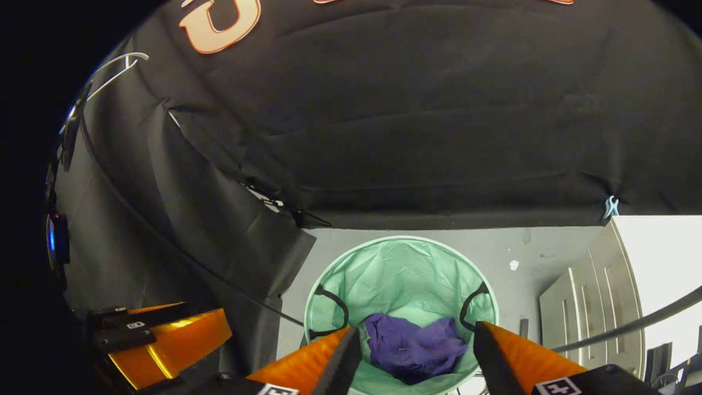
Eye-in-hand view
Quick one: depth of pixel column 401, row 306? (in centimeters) Roughly 76.0 centimeters.
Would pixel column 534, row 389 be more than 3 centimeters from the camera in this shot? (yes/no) yes
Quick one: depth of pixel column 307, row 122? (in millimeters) That's 772 millimeters.
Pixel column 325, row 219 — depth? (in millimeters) I'd say 1223 millimeters.
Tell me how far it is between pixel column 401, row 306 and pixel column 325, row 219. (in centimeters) They're about 62.0 centimeters apart.
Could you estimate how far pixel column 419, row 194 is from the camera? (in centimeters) 97.6 centimeters.
